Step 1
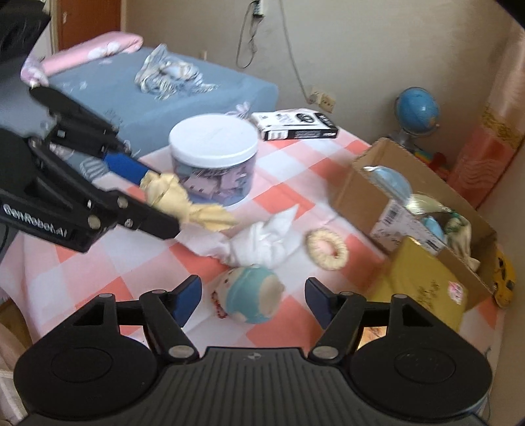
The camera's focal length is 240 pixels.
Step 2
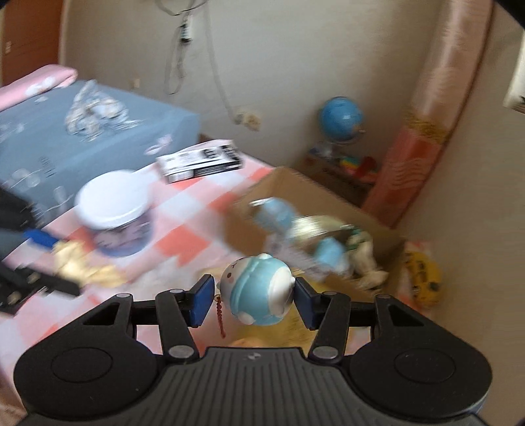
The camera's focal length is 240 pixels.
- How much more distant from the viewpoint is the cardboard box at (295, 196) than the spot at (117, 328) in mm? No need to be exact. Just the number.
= 321
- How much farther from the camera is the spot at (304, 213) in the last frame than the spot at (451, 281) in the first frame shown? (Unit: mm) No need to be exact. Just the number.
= 220
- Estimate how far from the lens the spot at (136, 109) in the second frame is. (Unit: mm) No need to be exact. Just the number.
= 812
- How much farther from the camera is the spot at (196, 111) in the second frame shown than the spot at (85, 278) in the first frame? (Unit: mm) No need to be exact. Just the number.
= 1303
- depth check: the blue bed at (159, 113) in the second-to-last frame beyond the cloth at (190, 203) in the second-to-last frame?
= Yes.
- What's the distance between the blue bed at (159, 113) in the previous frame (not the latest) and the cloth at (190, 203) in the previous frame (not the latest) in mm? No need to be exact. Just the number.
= 582
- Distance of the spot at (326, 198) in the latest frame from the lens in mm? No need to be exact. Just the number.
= 356
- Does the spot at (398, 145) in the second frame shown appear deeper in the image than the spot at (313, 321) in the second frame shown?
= Yes.
